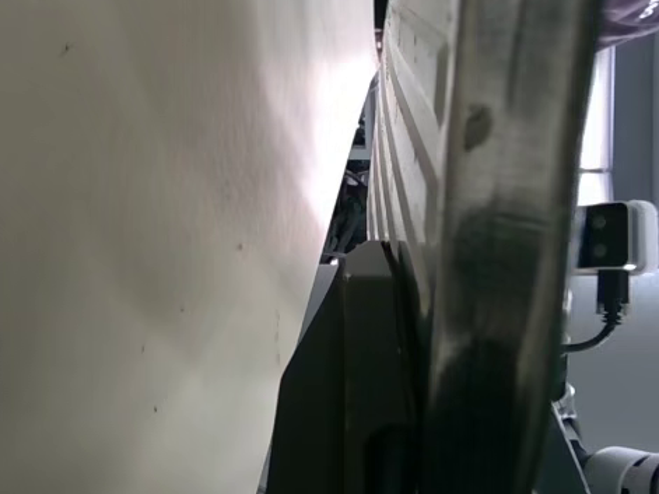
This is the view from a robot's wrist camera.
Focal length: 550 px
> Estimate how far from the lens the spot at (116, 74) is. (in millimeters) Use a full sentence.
In camera coordinates, the spot at (116, 74) has a depth of 95 mm.
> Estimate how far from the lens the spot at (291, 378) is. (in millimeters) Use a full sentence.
In camera coordinates, the spot at (291, 378) has a depth of 67 mm.
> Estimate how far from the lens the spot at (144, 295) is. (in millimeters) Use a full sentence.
In camera coordinates, the spot at (144, 295) has a depth of 110 mm.
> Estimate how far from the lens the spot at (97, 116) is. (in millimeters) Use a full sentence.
In camera coordinates, the spot at (97, 116) has a depth of 91 mm.
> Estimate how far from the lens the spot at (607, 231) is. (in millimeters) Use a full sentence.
In camera coordinates, the spot at (607, 231) has a depth of 337 mm.
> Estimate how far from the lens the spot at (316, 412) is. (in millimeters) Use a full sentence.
In camera coordinates, the spot at (316, 412) has a depth of 64 mm.
